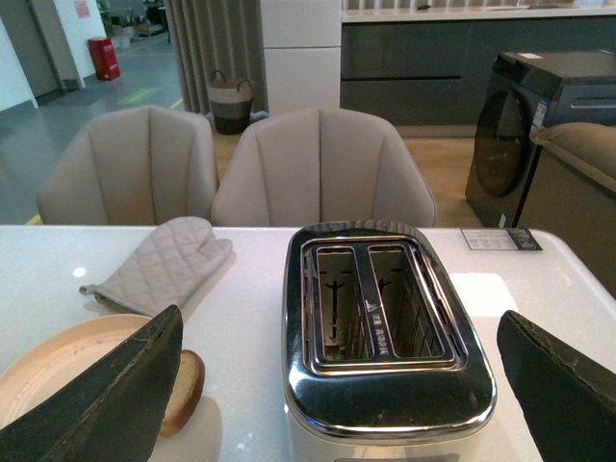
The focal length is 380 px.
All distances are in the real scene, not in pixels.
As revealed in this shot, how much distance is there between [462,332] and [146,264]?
51.9cm

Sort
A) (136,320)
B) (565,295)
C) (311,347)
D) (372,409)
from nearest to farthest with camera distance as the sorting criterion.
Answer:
1. (372,409)
2. (311,347)
3. (136,320)
4. (565,295)

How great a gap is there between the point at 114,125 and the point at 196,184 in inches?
11.07

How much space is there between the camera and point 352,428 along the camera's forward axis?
9.49 inches

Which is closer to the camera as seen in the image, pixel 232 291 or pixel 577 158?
pixel 232 291

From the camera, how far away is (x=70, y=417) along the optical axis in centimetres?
6.3

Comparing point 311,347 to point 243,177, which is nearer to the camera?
point 311,347

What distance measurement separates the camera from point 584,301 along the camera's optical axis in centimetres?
60.1

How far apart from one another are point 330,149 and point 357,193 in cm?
12.4

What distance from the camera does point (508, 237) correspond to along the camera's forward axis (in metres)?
0.747

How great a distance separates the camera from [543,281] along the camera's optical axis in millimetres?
642

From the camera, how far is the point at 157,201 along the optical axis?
1019mm

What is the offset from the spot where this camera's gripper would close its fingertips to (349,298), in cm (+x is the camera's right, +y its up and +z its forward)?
(4.0, -5.0, 33.7)

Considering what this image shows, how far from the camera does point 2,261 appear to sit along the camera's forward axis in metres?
0.706

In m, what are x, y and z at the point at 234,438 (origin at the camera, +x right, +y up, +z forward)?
(-0.082, -0.226, 0.423)

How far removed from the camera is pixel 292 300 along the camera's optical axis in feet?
1.107

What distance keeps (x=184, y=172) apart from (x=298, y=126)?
0.305 m

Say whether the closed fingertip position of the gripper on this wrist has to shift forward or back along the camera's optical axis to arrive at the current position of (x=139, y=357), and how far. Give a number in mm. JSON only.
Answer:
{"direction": "back", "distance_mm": 23}

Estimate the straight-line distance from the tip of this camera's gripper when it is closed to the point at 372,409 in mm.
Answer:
179

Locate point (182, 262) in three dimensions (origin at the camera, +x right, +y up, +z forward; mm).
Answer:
(-213, -46, 649)

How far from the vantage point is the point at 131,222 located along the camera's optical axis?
1.041 m

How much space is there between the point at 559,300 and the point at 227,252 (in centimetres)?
55.4

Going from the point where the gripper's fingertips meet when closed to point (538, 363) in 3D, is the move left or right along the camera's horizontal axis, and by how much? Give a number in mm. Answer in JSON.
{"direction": "right", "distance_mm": 43}

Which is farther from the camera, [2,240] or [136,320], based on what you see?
[2,240]

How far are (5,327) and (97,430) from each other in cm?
65.3

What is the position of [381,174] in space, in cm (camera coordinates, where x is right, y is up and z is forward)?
(17.3, 14.2, 90.1)

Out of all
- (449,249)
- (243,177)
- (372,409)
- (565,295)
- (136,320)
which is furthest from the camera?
(243,177)
